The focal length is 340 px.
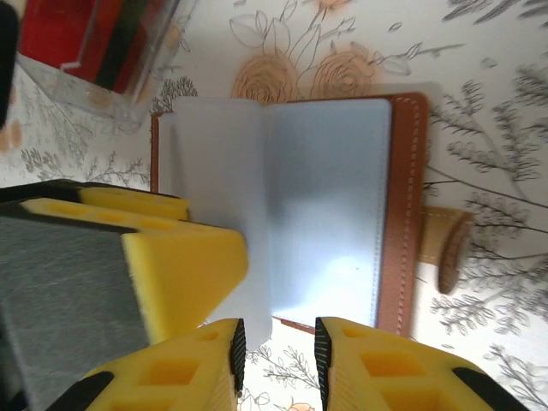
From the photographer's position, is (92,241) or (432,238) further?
(432,238)

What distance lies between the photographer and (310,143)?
138 mm

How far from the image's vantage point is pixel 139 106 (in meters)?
0.218

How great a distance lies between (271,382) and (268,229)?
0.087 metres

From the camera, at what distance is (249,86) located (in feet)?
0.547

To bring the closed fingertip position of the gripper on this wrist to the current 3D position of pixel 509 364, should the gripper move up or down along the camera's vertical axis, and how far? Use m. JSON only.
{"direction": "down", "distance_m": 0.019}

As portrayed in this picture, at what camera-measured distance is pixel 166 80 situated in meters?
0.201

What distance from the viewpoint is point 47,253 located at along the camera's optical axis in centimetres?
7.7

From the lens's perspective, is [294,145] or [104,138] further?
[104,138]

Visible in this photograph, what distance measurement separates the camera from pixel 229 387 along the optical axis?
0.229ft

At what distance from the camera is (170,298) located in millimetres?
85

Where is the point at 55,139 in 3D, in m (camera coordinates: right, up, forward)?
(-0.196, 0.058, 0.293)

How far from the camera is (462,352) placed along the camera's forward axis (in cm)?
12.2

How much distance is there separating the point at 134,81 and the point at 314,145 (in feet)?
0.470

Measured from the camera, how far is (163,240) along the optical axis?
3.27 inches

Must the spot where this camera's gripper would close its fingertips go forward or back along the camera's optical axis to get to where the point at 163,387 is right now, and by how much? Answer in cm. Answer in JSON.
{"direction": "back", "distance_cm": 3.5}

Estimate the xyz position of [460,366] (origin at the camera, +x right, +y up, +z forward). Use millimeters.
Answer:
(35, -31, 63)

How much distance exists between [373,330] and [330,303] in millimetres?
63

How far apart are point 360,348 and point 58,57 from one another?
0.225 metres

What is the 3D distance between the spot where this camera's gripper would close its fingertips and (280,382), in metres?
0.098

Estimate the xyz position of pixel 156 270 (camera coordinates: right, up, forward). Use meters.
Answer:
(-0.029, -0.016, 0.081)

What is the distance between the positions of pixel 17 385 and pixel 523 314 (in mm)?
154

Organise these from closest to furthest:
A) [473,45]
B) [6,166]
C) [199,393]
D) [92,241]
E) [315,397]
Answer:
[199,393] → [92,241] → [473,45] → [315,397] → [6,166]

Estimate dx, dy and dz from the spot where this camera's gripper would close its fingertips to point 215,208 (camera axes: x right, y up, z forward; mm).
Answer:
(-24, 34, 33)

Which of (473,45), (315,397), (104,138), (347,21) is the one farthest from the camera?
(104,138)

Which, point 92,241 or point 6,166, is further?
point 6,166

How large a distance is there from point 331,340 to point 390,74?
3.99 inches
